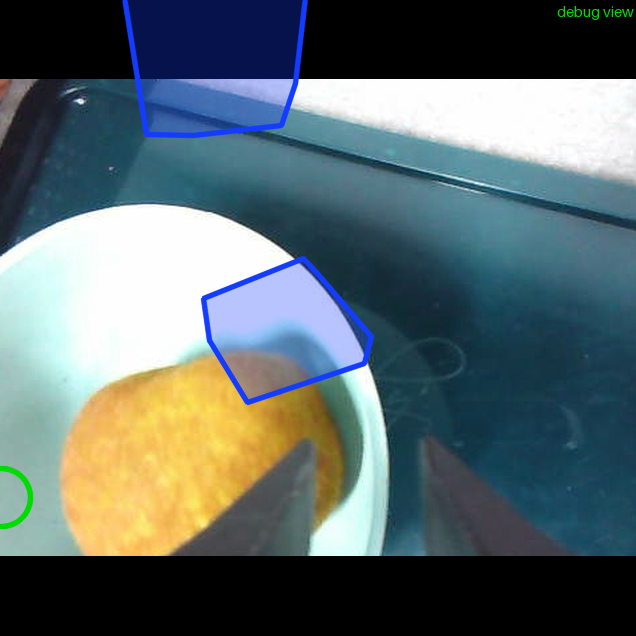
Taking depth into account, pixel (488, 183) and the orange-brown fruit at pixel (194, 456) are 0.111 meters apart.
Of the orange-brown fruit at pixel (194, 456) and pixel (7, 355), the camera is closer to the orange-brown fruit at pixel (194, 456).
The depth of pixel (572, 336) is 0.162 meters.
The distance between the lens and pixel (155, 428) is 0.144 meters.
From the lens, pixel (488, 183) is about 0.173 meters away.
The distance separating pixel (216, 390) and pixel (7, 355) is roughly 0.063 meters.
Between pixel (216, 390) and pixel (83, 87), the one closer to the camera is pixel (216, 390).
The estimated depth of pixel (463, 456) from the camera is 0.166 meters.
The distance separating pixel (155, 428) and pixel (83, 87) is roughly 0.140 meters.
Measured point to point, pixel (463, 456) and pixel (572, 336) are 0.045 meters apart.
